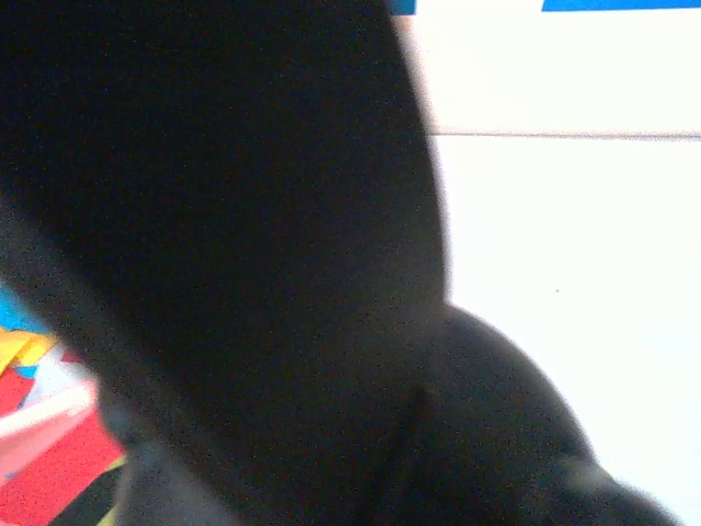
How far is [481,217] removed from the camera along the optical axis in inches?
16.98

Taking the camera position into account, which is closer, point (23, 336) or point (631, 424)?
point (631, 424)

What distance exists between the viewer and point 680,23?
1.407 ft

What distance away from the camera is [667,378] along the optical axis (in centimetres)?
31.6

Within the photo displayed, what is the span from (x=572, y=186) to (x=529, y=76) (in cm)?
13.6

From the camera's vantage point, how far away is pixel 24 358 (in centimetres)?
35.5

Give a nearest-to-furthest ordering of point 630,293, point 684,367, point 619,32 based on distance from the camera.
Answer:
point 684,367
point 630,293
point 619,32

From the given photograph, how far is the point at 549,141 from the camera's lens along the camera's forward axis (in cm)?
50.3

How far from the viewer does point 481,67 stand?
0.477m

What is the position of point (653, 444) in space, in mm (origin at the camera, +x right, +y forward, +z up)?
(205, 287, -122)

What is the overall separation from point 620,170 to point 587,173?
3.7cm

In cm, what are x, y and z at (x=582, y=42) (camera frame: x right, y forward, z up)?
(24.6, 44.8, 23.2)

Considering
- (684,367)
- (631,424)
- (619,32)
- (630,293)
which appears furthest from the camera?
(619,32)

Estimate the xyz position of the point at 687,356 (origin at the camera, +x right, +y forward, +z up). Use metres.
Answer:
(0.259, 0.325, -0.072)

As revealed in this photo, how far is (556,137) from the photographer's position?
53.1 cm

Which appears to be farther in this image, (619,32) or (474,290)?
(619,32)

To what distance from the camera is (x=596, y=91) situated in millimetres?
486

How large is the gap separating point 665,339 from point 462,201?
21.3cm

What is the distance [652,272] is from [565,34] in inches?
10.19

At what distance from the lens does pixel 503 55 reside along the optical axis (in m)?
0.465

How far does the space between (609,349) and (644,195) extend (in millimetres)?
201

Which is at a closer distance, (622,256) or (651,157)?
(622,256)

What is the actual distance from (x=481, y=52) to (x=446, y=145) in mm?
104
